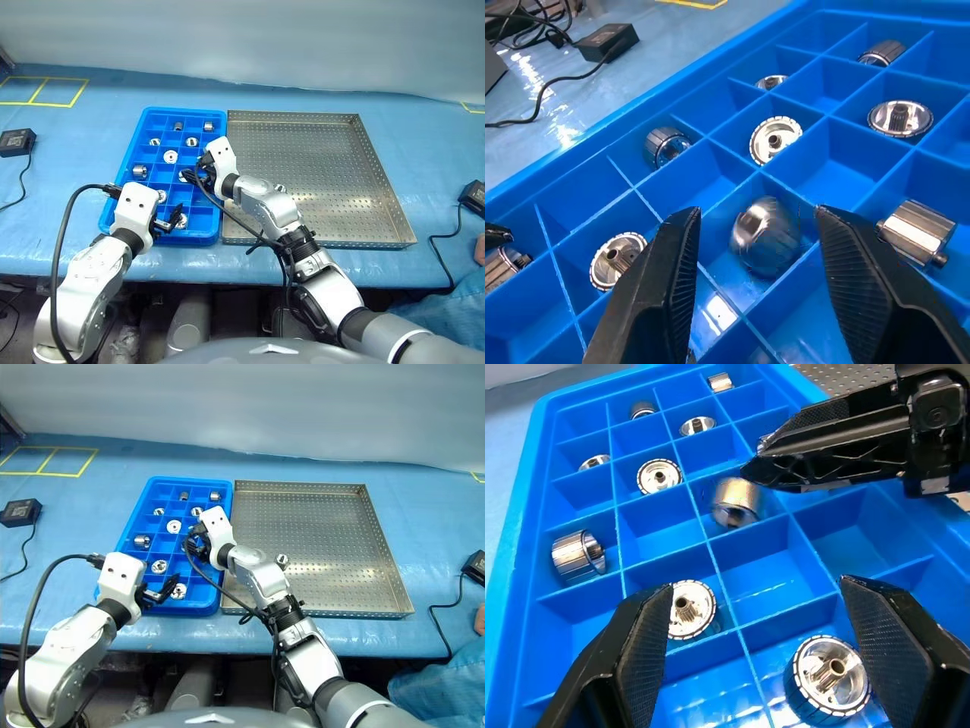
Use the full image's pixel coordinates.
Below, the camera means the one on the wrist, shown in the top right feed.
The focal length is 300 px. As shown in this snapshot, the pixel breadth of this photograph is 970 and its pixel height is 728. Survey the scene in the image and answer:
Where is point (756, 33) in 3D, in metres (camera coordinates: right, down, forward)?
(0.026, -0.115, 0.230)

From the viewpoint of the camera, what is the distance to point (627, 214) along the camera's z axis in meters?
0.177

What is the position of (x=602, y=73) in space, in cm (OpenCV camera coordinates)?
(-17.3, -15.7, 42.6)

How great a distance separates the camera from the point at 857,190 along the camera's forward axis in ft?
0.584

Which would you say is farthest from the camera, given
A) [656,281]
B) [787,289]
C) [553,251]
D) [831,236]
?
[553,251]

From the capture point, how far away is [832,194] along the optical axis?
182 millimetres

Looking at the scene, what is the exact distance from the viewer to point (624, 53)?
17.88 inches

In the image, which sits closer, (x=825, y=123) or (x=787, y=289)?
(x=787, y=289)

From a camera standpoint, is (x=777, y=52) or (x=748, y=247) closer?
(x=748, y=247)

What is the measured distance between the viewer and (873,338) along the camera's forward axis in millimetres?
65

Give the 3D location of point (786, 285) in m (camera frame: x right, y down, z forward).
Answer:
(0.026, 0.042, 0.123)

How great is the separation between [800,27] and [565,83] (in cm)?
35.4

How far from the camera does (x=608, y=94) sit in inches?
14.97

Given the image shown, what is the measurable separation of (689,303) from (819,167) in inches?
5.76

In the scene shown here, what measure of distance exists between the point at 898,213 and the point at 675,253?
0.107 m

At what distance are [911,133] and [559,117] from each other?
377mm

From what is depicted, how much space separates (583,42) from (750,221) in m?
0.434

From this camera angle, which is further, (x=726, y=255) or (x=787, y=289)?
(x=726, y=255)

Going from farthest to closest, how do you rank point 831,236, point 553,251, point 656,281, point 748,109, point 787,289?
point 748,109
point 553,251
point 787,289
point 831,236
point 656,281

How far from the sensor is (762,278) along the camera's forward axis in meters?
0.157

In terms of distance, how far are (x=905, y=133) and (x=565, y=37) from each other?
0.589 m

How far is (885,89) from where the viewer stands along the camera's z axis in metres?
0.193

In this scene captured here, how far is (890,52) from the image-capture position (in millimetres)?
205
